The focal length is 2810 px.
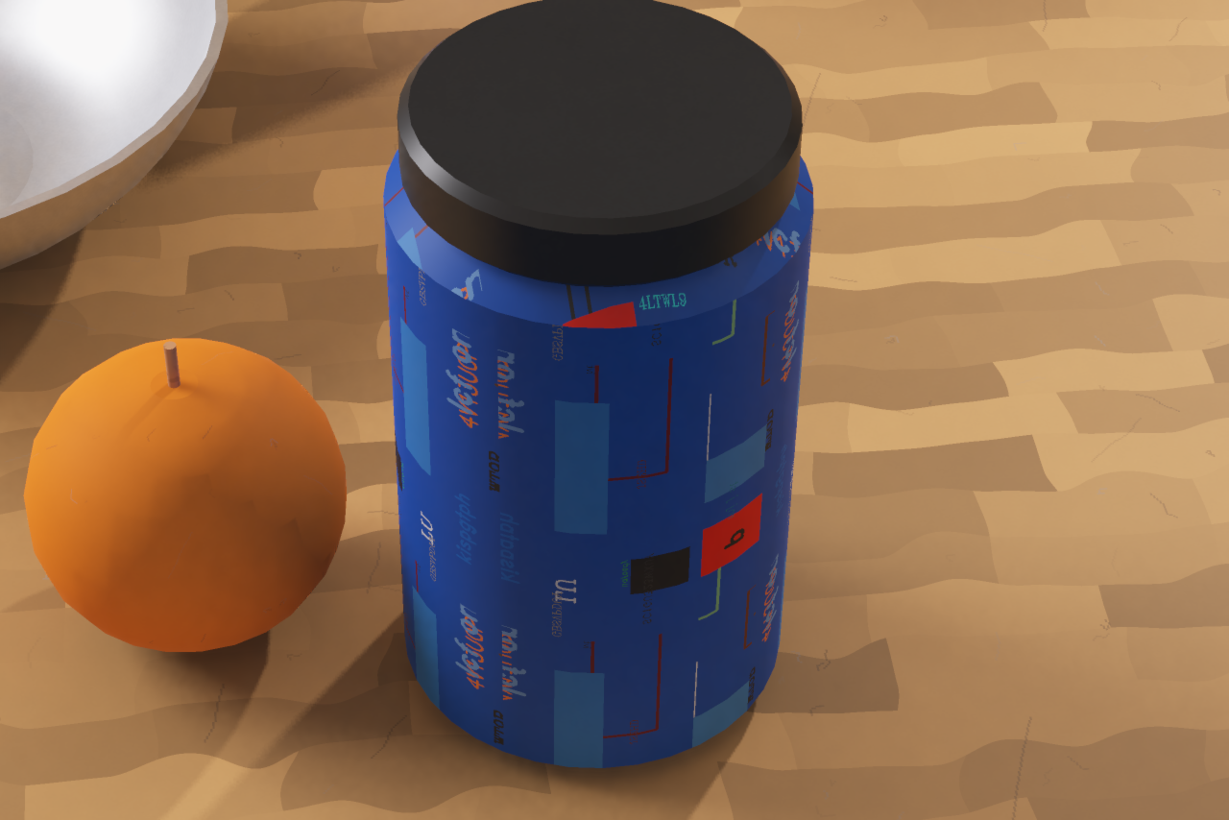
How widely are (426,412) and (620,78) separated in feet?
0.234

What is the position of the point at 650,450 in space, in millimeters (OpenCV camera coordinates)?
(7, 7, 506)

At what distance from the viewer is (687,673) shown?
55.0 cm

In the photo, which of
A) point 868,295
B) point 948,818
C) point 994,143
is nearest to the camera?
point 948,818

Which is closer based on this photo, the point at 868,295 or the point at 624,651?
the point at 624,651

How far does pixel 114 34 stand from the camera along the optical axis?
0.732m

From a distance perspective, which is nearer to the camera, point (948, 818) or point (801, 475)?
point (948, 818)

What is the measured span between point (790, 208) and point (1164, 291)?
0.686ft

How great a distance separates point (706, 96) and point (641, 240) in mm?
39

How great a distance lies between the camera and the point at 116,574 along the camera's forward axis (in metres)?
0.556

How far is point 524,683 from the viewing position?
0.549 m

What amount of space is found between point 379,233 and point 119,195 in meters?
0.070

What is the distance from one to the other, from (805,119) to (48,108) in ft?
0.648

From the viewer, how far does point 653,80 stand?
0.507 meters

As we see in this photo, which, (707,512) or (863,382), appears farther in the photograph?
(863,382)

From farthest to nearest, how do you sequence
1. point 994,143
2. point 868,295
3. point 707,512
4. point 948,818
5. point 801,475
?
point 994,143 → point 868,295 → point 801,475 → point 948,818 → point 707,512

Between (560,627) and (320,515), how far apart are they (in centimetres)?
6.3

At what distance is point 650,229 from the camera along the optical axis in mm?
477

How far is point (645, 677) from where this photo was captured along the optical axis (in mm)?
546

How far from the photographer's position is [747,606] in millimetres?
551

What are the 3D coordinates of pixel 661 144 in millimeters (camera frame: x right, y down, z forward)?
(8, -47, 493)

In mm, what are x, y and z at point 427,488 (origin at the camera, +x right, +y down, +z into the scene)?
(-35, 15, 533)

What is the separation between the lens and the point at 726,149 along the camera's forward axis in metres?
0.492
